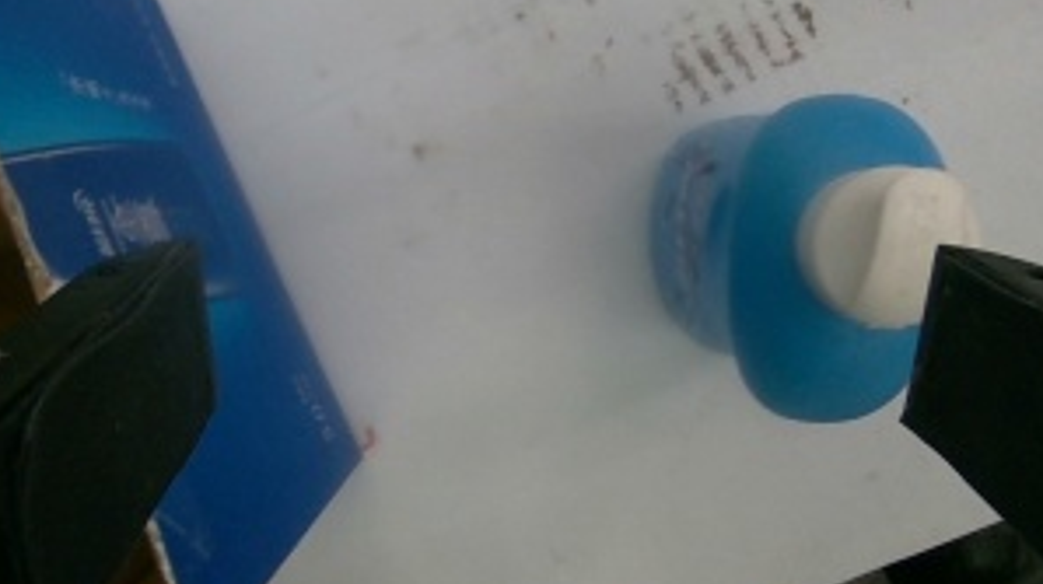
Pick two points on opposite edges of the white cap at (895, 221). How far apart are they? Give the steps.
True size ≈ 3.4 cm
Edge pixels: (830, 306), (937, 168)
Size in the image = √((937 - 830)² + (306 - 168)²) = 175 px
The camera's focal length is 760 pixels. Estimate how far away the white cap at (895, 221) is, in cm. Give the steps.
Depth = focal length · true size / size in the image = 760 · 3.4 / 175 = 14.8 cm
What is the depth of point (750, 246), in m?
0.182
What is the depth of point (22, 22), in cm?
23.7
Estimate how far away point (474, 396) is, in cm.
35.2
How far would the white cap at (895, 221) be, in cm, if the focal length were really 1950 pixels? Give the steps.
Depth = focal length · true size / size in the image = 1950 · 3.4 / 175 = 37.9 cm
